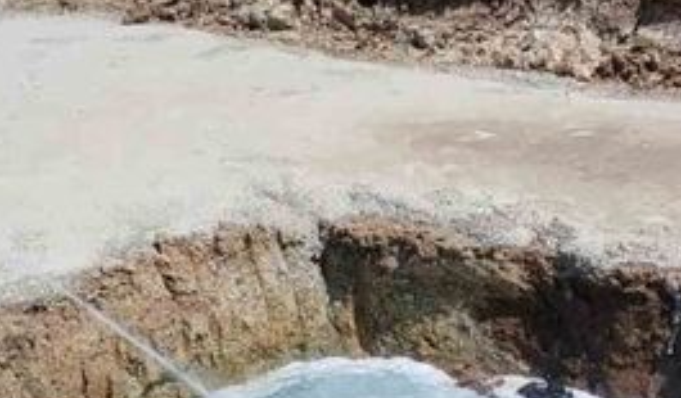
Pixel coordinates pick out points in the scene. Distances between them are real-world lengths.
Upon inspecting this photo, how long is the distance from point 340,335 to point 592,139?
184cm

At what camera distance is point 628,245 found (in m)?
6.99

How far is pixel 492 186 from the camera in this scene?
25.1 ft

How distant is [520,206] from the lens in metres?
7.40

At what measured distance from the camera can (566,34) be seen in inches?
404

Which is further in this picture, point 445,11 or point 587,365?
point 445,11

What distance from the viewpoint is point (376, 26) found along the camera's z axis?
11.0 metres

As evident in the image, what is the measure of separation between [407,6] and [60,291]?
16.9 feet

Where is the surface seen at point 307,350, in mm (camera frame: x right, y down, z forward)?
(-167, 762, 7618)

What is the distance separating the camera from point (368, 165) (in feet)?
26.1

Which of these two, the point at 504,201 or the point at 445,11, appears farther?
the point at 445,11

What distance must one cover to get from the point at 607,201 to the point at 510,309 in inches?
28.1

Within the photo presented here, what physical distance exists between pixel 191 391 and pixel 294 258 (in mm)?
844

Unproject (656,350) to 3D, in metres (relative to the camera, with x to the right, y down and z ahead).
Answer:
(1.40, 0.68, 6.91)

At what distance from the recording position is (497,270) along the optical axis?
23.6 feet

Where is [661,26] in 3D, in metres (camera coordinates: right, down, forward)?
(2.05, -1.10, 10.12)

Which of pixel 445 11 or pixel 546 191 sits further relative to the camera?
pixel 445 11

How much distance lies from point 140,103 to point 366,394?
9.11ft

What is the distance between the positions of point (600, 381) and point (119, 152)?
2817mm

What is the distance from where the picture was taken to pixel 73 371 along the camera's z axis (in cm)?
654

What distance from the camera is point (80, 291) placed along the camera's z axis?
6.68 metres
